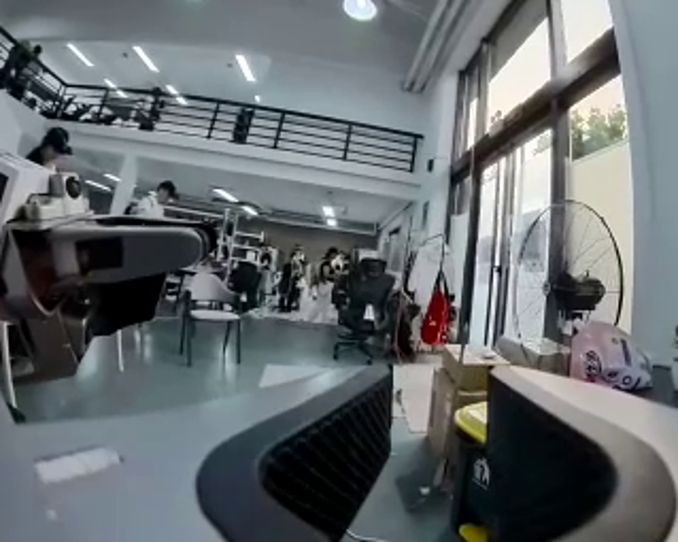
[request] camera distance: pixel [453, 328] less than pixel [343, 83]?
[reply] Yep
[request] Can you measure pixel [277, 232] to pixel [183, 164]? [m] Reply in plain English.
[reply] They're about 1.99m apart.
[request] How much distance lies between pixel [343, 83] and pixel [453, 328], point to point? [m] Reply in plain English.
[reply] Straight line: 4.38m.
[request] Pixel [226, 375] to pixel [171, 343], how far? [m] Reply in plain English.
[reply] Roughly 0.98m in a straight line.
